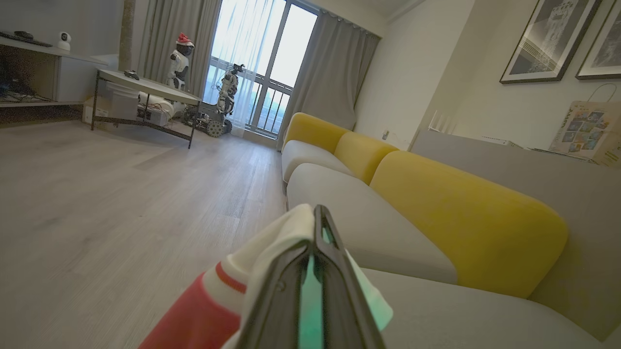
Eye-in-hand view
The depth of the white wall seen at [417, 72] is 2.4 meters.
The depth of the dark-legged table seen at [145, 87] is 1.8 meters.
The depth of the pale wood floor seen at [121, 194] is 1.2 meters.
